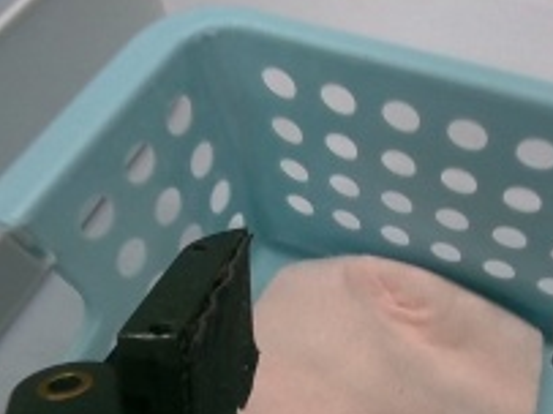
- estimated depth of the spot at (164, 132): 5 in.
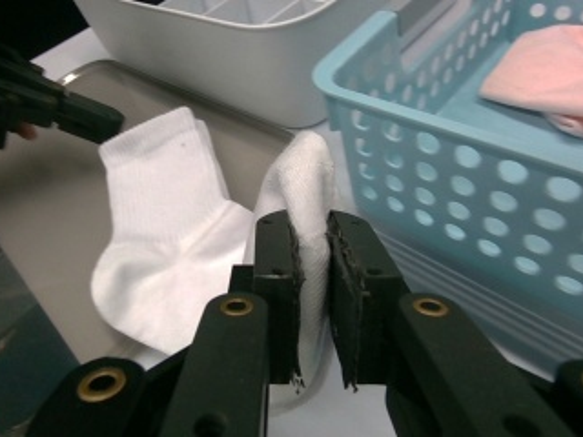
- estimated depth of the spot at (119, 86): 14 in.
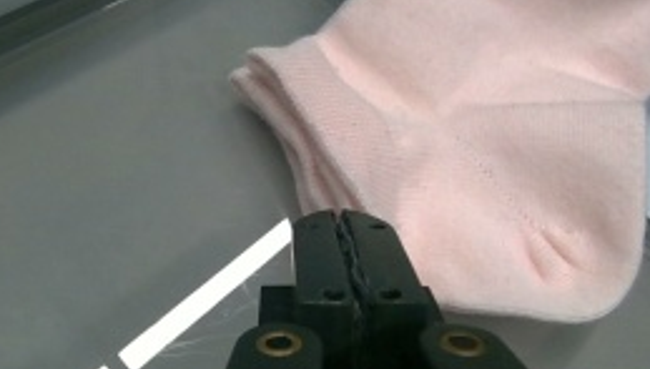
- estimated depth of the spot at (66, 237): 5 in.
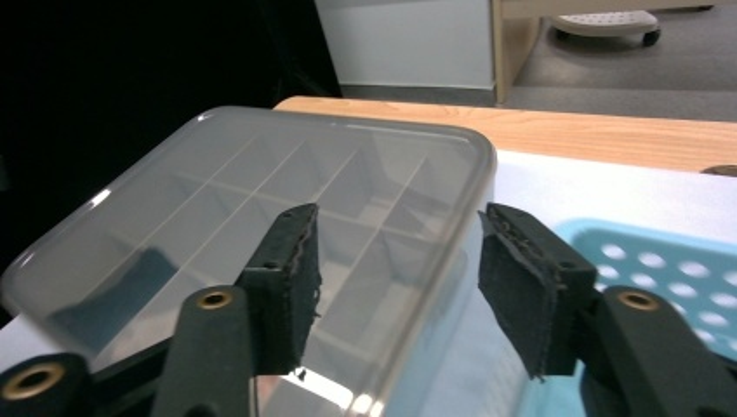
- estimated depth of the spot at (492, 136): 16 in.
